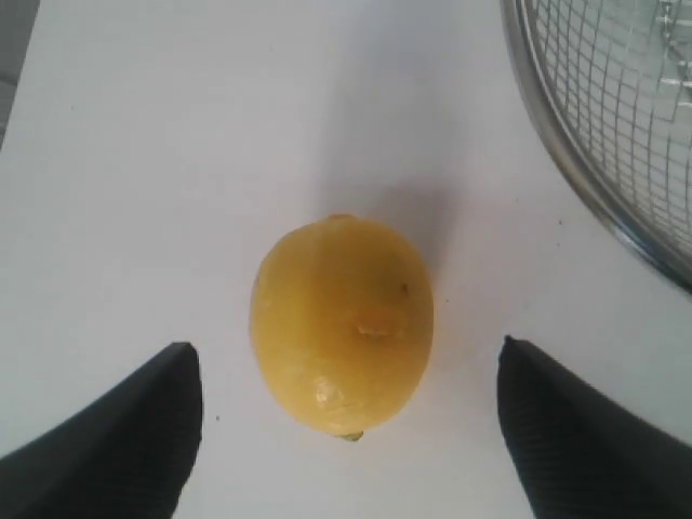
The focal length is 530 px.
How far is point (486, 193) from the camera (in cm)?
19.6
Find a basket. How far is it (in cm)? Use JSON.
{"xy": [579, 178], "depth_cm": 12.4}
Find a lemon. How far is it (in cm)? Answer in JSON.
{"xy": [343, 322], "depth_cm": 14.9}
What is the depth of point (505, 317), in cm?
18.6
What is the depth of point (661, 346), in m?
0.168
